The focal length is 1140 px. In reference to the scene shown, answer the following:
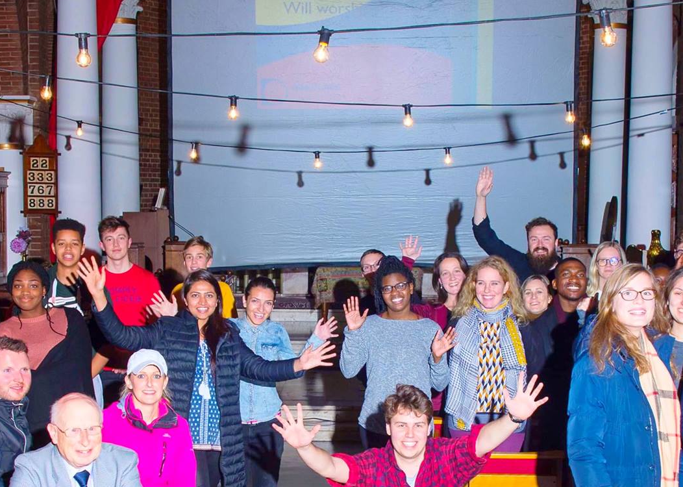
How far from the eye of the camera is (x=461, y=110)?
55.2ft

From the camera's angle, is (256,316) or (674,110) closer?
(256,316)

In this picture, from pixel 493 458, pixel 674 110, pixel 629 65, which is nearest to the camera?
pixel 493 458

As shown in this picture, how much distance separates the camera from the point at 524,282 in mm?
6131

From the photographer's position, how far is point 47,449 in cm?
393

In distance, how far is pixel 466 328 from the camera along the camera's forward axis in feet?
18.2

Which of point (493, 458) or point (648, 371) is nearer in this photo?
point (648, 371)

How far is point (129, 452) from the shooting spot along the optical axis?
13.2 feet

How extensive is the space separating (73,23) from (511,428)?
1078 centimetres

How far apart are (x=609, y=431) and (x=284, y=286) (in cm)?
1350

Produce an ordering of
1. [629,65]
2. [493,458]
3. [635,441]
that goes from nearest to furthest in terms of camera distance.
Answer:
[635,441] < [493,458] < [629,65]

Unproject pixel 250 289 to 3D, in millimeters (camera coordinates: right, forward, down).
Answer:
(-438, 5628, 228)

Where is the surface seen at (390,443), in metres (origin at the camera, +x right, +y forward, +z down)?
(0.19, 4.35, 0.77)

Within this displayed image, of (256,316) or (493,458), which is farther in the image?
(256,316)

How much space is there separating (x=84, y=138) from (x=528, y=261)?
7.72m

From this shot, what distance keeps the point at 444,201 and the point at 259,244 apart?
2.80m

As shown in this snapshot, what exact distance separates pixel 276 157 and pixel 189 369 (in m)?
11.9

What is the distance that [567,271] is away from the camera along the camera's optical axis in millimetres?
6155

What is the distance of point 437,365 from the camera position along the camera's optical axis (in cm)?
559

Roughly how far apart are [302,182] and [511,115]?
3218mm

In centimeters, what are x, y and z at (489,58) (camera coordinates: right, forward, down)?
(216, 1660, -269)

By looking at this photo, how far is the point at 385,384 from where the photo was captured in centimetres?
565

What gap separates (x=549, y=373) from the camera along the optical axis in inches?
230
